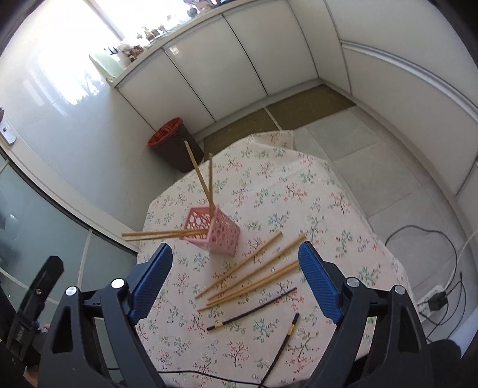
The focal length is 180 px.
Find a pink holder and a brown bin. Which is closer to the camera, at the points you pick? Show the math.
Pink holder: pixel (221, 239), depth ~ 35.5 cm
Brown bin: pixel (166, 142), depth ~ 95.3 cm
Compare the depths: 35.5 < 95.3
Closer: pink holder
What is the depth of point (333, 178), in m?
0.38
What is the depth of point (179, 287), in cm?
39.7
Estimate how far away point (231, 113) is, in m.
1.18
